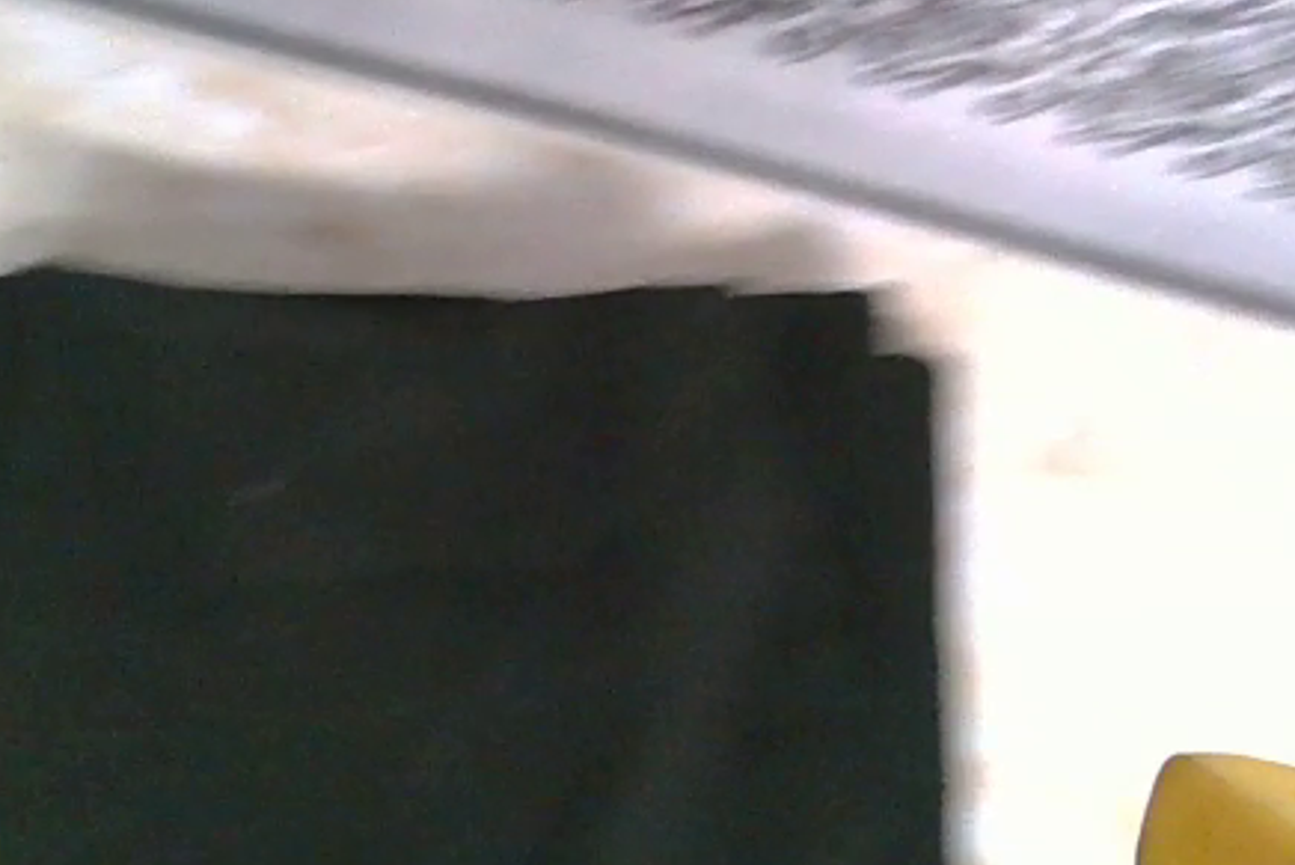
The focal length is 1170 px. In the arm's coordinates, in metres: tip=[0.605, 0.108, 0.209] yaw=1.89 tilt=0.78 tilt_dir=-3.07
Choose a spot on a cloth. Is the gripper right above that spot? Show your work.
Cloth: at (455, 697)
Going straight down, the gripper lands at: (374, 759)
Error right in the image: about 0.017 m
Error up in the image: about 0.013 m
Image right, in the arm's axes = (cos(yaw), sin(yaw)) = (cos(1.89), sin(1.89)) = (-0.314, 0.949)
Image up, in the arm's axes = (-sin(yaw), cos(yaw)) = (-0.949, -0.314)
Move = error right * image right + error up * image up = 0.017 * (-0.314, 0.949) + 0.013 * (-0.949, -0.314) = (-0.018, 0.012) m
Target = tip + move = (0.605, 0.108) + (-0.018, 0.012) = (0.587, 0.120) m
Length of the move = sqrt((-0.018)^2 + 0.012^2) = 0.022 m
Lined up (within 0.02 m)? 0.022 >= 0.02, so no
